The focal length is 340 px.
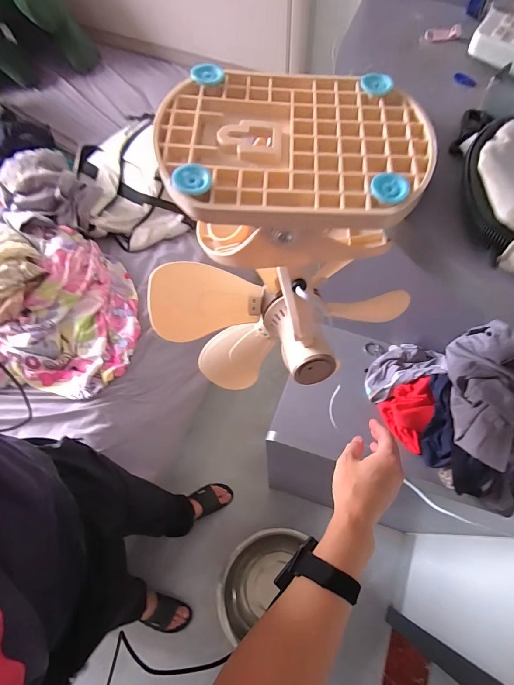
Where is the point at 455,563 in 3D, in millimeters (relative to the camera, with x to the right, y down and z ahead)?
(511, 574, 719)

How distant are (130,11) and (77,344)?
1.460m

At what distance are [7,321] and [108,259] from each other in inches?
12.28

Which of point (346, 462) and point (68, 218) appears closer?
point (346, 462)

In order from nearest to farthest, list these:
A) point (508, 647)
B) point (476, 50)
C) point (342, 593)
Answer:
point (476, 50)
point (342, 593)
point (508, 647)

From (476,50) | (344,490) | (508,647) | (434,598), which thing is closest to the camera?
(476,50)

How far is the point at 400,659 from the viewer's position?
2.823ft

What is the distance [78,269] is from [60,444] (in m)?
0.540

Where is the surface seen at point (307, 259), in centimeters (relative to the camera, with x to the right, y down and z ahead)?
(3.3, -4.7, 22.3)

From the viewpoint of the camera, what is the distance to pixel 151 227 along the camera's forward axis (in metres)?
1.102

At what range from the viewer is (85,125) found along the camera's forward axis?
139.5 centimetres

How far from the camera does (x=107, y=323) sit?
936 millimetres

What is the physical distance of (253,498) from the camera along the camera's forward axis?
111.6 centimetres

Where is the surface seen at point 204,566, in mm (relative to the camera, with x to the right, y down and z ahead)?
(-176, 760, 1023)

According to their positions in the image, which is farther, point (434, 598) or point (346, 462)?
point (434, 598)

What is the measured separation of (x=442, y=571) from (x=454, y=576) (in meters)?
0.049

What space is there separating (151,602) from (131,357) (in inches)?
30.54

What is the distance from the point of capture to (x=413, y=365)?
617 mm

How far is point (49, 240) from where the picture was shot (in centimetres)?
100.0

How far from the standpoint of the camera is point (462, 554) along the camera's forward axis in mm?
716

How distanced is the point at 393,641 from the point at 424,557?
33.7 cm

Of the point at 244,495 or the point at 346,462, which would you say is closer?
the point at 346,462

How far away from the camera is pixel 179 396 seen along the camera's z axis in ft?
3.422
